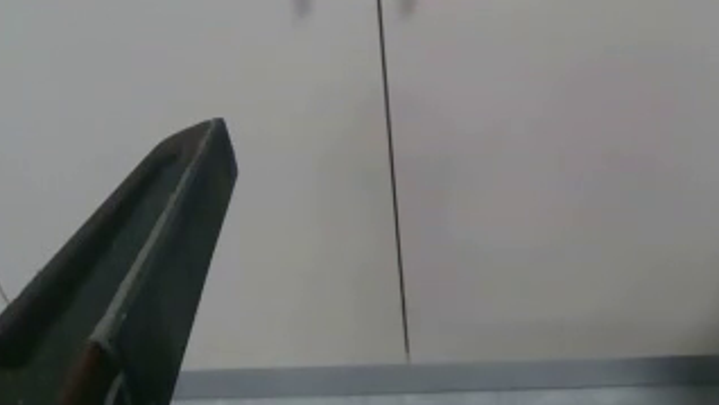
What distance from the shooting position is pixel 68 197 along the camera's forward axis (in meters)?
0.70

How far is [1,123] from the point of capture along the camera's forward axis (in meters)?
0.66

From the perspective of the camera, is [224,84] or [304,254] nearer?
[224,84]

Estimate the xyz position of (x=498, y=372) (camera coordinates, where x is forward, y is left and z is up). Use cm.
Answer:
(86.0, -16.2, -19.7)

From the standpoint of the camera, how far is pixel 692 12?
1.748 feet

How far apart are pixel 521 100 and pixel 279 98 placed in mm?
196

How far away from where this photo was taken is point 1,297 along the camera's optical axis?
0.79 meters

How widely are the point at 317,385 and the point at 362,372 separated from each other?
0.06 meters

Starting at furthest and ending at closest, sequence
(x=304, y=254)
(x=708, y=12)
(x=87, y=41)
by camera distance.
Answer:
(x=304, y=254), (x=87, y=41), (x=708, y=12)

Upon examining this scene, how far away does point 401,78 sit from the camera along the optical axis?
1.944 feet

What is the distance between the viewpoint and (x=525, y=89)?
0.59 metres

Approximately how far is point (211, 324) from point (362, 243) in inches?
7.58

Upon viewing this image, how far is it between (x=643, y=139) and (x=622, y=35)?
0.10m

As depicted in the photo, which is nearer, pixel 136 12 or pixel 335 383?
pixel 136 12

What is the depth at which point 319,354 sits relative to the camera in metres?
0.80

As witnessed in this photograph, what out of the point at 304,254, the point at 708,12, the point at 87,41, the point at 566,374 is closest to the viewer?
the point at 708,12

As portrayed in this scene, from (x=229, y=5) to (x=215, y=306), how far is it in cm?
32.2

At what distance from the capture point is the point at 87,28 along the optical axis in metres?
0.59

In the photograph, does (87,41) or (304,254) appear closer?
(87,41)

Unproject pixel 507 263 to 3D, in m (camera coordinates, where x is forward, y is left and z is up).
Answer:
(0.701, -0.142, -0.058)

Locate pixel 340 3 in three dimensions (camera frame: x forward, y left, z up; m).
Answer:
(0.559, 0.014, 0.149)

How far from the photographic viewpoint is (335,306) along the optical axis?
29.64 inches

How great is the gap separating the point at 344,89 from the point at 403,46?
61mm
